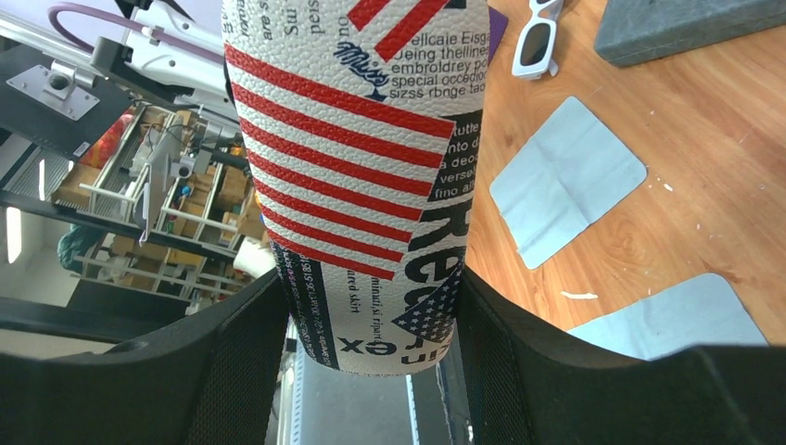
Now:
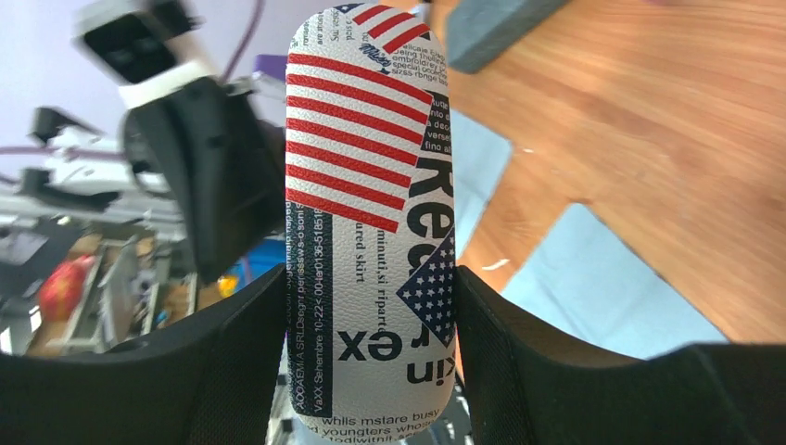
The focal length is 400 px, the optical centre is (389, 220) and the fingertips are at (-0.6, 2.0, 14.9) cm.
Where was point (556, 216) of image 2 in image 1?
[680, 277]
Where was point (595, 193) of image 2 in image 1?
[747, 273]
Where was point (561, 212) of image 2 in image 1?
[688, 275]
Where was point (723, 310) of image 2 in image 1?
out of view
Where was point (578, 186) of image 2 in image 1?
[726, 256]
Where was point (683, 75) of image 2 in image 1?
out of view
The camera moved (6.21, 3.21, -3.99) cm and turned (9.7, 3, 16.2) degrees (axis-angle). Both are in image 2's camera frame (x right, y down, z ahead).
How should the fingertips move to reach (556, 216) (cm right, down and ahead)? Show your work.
Match in image 1: (680, 277)
Lens distortion: small
With the camera's turn undone = (680, 277) rotated by (-9.7, -3, -16.2) degrees = (668, 263)
Shift in x = 668 - 556 = 112 px
Pixels from centre = 668 - 389 = 279 px
Depth = (focal length * move right - pixels from centre * move ahead) / shift = (400 * 6.21 - 279 * (-3.99)) / 112 = (2484 - (-1113.21)) / 112 = 3597.21 / 112 = 32.1 cm
Right of the camera = (x - centre x) * depth / focal length = (556 - 389) * 32.1 / 400 = 13.4 cm
Down from the camera = (y - centre y) * depth / focal length = (216 - 220) * 32.1 / 400 = -0.3 cm
Offset = (right, down, depth) - fingertips = (13.4, -0.3, 32.1) - (-0.6, 2.0, 14.9) = (14.0, -2.3, 17.2) cm
Would the fingertips close on that exact spot? no
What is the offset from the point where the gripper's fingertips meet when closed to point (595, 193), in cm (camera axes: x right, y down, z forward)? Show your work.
Match in image 1: (747, 273)
Lens distortion: small
With the camera's turn undone = (747, 273) rotated by (-9.7, -3, -16.2) degrees = (726, 241)
Shift in x = 726 - 595 = 131 px
Pixels from centre = 726 - 389 = 337 px
Depth = (focal length * move right - pixels from centre * move ahead) / shift = (400 * 6.21 - 337 * (-3.99)) / 131 = (2484 - (-1344.63)) / 131 = 3828.63 / 131 = 29.2 cm
Right of the camera = (x - centre x) * depth / focal length = (595 - 389) * 29.2 / 400 = 15.0 cm
Down from the camera = (y - centre y) * depth / focal length = (193 - 220) * 29.2 / 400 = -2.0 cm
Offset = (right, down, depth) - fingertips = (15.0, -2.0, 29.2) - (-0.6, 2.0, 14.9) = (15.6, -4.0, 14.3) cm
Would the fingertips close on that exact spot? no
